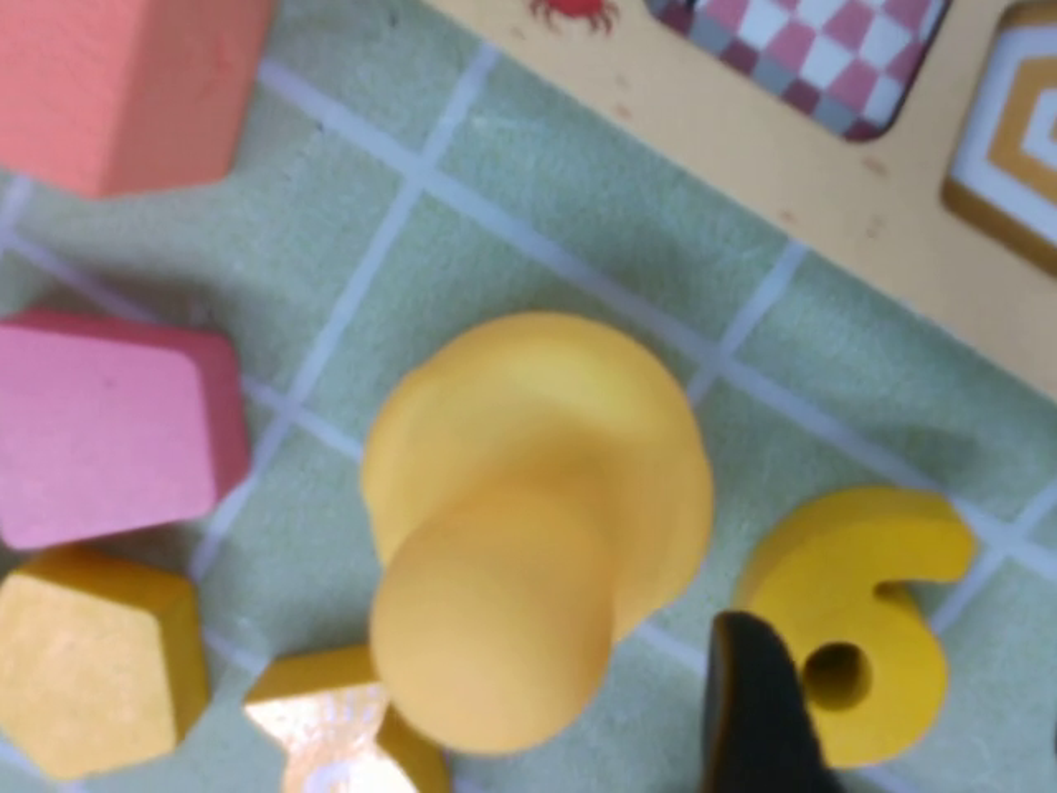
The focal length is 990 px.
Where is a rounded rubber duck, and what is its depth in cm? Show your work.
Location: (529, 514)
Endpoints: (527, 315), (551, 735)
Size in pixels = sqrt((551 - 527)^2 + (735 - 315)^2) = 421 px
Actual size ≈ 5.3 cm
Depth = focal length * actual size / size in pixels = 990 * 5.3 / 421 = 12.5 cm
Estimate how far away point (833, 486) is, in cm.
14.5
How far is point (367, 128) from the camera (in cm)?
13.9
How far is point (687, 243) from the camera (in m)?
0.138
